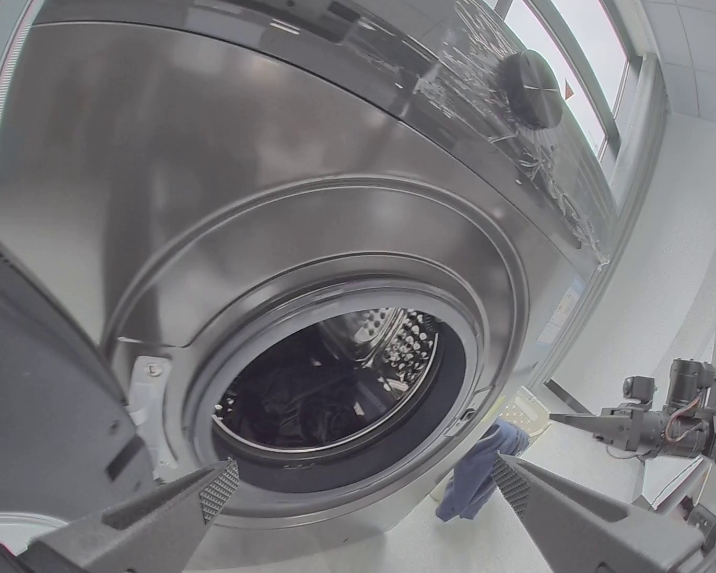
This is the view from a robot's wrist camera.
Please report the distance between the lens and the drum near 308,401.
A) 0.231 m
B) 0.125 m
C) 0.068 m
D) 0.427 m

D)

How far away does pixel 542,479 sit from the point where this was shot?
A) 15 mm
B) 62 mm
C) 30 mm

B)

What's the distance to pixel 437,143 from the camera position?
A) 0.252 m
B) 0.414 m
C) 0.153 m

C)

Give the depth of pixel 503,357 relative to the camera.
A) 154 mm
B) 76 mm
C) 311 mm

C)

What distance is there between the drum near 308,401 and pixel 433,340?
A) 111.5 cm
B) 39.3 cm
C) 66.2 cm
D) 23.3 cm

D)

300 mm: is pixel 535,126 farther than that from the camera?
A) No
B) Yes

A)

